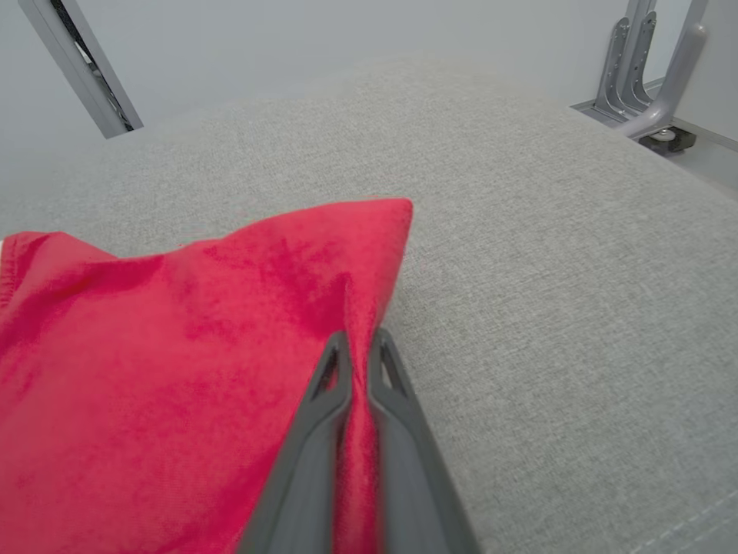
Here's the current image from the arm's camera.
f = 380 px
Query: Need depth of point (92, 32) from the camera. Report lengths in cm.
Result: 54 centimeters.
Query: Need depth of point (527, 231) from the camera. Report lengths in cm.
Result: 21 centimeters.
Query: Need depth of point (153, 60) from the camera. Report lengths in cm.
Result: 58 centimeters.
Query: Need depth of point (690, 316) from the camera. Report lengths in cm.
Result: 15 centimeters.
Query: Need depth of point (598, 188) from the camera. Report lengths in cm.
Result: 22 centimeters.
